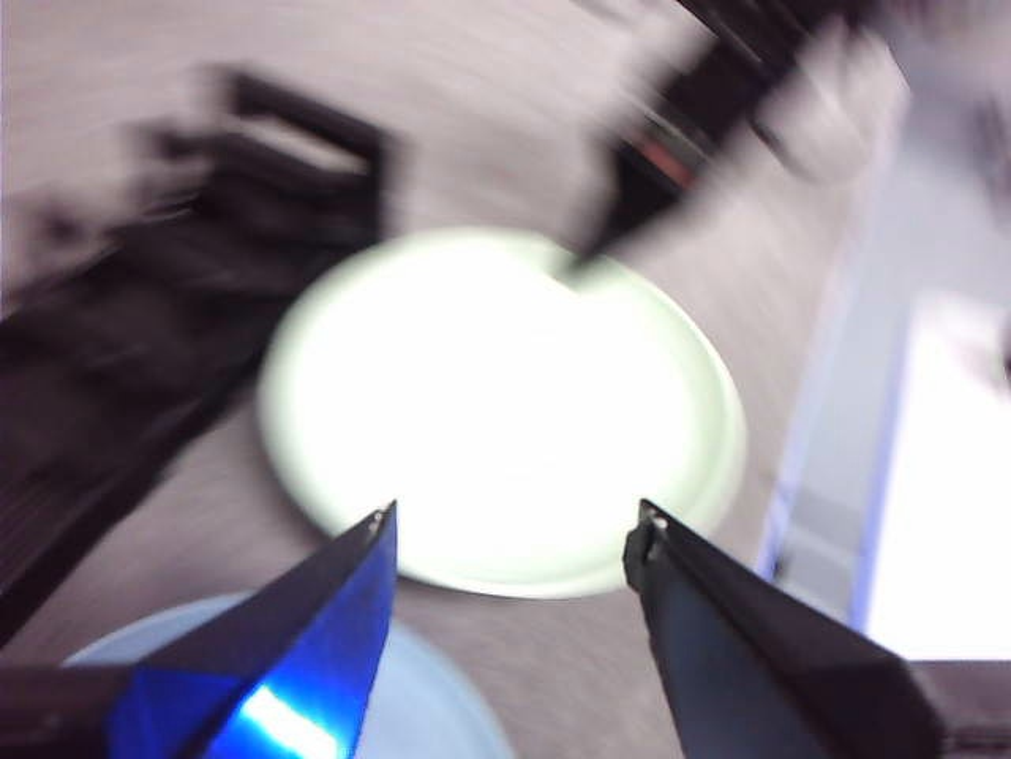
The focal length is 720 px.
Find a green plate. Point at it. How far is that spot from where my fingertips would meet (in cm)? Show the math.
Where the fingertips would meet: at (523, 553), depth ~ 12.3 cm
Green plate: at (507, 413), depth ~ 37.4 cm
Forward = object depth - fingertip depth = 37.4 - 12.3 = 25.1 cm
Right of the fingertips ~ -0.6 cm
Down from the fingertips ~ -1.2 cm
Straight-line distance = sqrt(forward**2 + right**2 + down**2) = sqrt(25.1**2 + (-0.6)**2 + (-1.2)**2) = 25.1 cm
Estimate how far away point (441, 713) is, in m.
0.270
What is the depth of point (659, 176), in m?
0.317
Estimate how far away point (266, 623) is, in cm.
8.7
